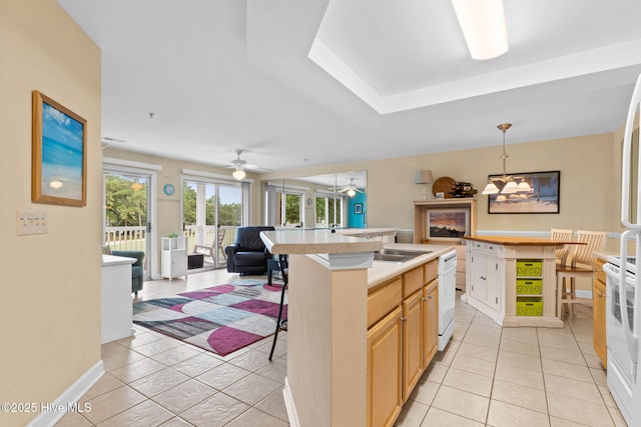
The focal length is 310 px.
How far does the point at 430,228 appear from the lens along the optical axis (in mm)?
5781

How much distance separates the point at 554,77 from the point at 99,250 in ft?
12.4

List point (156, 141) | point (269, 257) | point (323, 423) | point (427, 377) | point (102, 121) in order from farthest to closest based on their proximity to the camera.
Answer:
1. point (269, 257)
2. point (156, 141)
3. point (102, 121)
4. point (427, 377)
5. point (323, 423)

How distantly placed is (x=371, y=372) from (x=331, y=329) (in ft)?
1.15

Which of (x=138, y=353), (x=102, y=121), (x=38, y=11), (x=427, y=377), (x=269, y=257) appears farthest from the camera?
(x=269, y=257)

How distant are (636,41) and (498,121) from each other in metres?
1.62

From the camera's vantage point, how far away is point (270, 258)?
19.2ft

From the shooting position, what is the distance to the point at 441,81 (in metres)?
2.90

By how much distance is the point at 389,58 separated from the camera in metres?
2.49

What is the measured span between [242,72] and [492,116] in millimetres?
2835

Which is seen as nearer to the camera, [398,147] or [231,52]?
[231,52]

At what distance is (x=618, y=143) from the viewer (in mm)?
4090

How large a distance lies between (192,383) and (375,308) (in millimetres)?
1625

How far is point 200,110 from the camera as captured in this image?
3492 mm

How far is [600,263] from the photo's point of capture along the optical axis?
90.7 inches

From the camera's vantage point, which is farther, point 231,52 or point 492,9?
point 231,52

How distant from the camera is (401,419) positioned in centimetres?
178

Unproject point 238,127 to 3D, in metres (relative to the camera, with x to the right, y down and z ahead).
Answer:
(-1.10, -1.16, 4.13)

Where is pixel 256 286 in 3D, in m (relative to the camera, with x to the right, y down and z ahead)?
(-1.08, 1.24, 5.23)

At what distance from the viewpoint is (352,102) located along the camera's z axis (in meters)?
2.96

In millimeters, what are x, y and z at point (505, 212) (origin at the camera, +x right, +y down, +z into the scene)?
(3007, -16, 5012)

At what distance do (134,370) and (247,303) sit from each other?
1854 millimetres

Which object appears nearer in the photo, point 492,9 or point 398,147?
point 492,9
